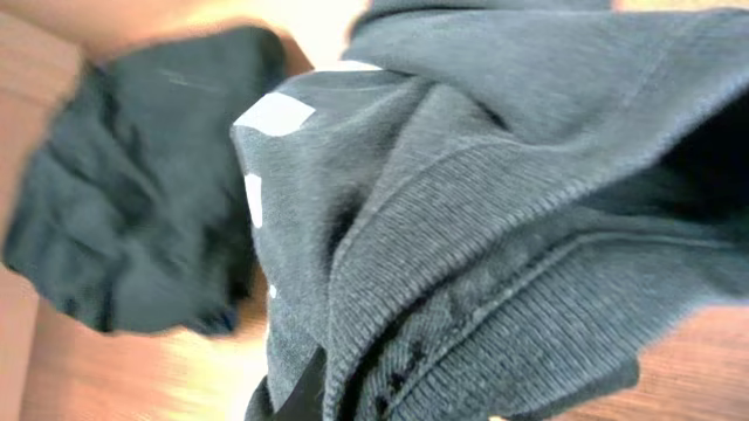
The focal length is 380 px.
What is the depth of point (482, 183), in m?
0.07
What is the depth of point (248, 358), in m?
0.36
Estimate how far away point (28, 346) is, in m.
0.57
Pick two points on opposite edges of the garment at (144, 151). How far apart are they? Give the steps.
Real size ≈ 27.5 cm
Endpoints: (116, 329), (161, 45)
Size in pixels = √((161 − 116)² + (329 − 45)²) = 288 px
